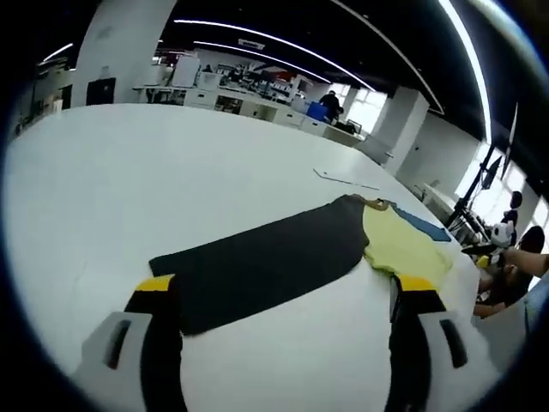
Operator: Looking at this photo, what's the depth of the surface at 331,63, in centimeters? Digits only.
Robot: 391.6
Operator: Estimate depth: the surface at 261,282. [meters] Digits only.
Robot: 0.177
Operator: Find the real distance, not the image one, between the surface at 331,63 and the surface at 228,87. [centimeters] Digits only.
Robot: 297.9
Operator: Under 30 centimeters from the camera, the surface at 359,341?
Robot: Yes.
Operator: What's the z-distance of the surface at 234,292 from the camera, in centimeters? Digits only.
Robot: 15.7
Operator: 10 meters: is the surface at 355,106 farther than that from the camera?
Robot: No.
